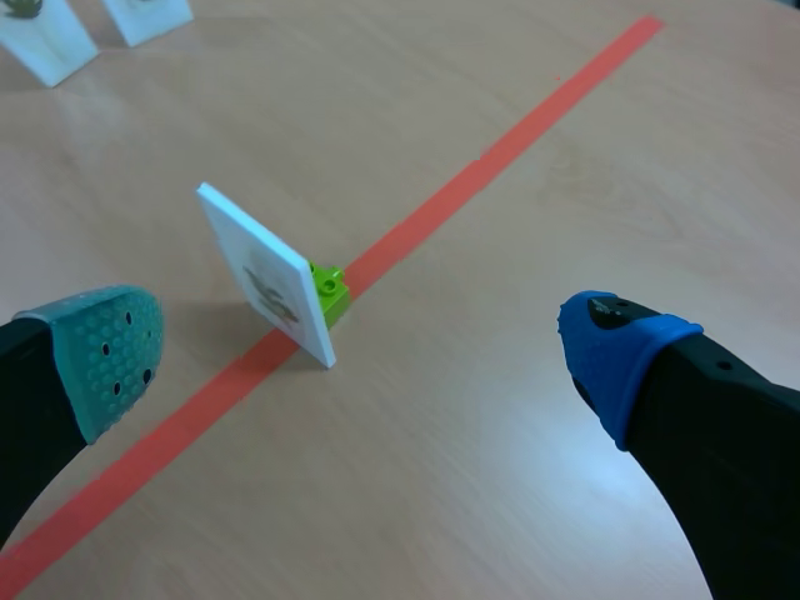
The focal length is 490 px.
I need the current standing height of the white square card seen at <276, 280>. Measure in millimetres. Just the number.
96
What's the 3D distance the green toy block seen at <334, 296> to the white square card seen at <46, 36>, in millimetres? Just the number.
307
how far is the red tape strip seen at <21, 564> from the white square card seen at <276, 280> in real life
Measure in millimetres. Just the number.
181
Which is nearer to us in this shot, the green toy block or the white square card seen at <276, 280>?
white square card
